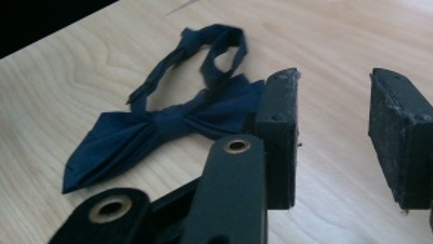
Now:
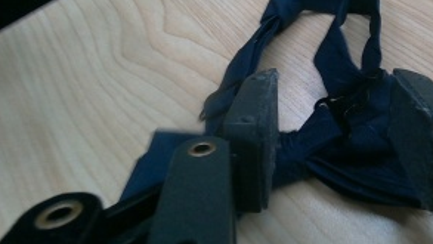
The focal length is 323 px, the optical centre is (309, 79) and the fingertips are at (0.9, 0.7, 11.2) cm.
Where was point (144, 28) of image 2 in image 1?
[92, 63]
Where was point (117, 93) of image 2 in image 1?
[69, 103]
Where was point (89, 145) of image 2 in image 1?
[48, 135]
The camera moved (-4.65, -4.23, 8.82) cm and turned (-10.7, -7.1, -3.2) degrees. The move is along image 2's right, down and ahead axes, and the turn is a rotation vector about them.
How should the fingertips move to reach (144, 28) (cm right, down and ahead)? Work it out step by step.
In image 1: (92, 63)
Lens distortion: small
Without the rotation = (92, 63) rotated by (10.7, 7.1, 3.2) degrees = (143, -6)
Shift in y = -6 - 28 = -34 px
Pixels from centre = -6 - 79 = -85 px
Depth = (focal length × move down - pixels from centre × move ahead) / shift = (323 × (-4.23) - (-85) × 8.82) / (-34) = (-1366.29 - (-749.7)) / (-34) = -616.59 / (-34) = 18.1 cm
Right of the camera = (x - centre x) × depth / focal length = (144 - 309) × 18.1 / 323 = -9.2 cm
Down from the camera = (y - centre y) × depth / focal length = (28 - 79) × 18.1 / 323 = -2.9 cm
From the fingertips = (right, down, depth) - fingertips = (-9.2, -2.9, 18.1) - (0.9, 0.7, 11.2) = (-10.1, -3.6, 6.9) cm
Between the fingers? no
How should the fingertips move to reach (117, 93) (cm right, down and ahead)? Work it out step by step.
In image 1: (69, 103)
Lens distortion: small
Without the rotation = (69, 103) rotated by (10.7, 7.1, 3.2) degrees = (126, 31)
Shift in y = 31 - 93 = -62 px
Pixels from centre = 31 - 79 = -48 px
Depth = (focal length × move down - pixels from centre × move ahead) / shift = (323 × (-4.23) - (-48) × 8.82) / (-62) = (-1366.29 - (-423.36)) / (-62) = -942.93 / (-62) = 15.2 cm
Right of the camera = (x - centre x) × depth / focal length = (117 - 309) × 15.2 / 323 = -9.0 cm
Down from the camera = (y - centre y) × depth / focal length = (93 - 79) × 15.2 / 323 = 0.7 cm
From the fingertips = (right, down, depth) - fingertips = (-9.0, 0.7, 15.2) - (0.9, 0.7, 11.2) = (-9.9, 0.0, 4.0) cm
Between the fingers? no
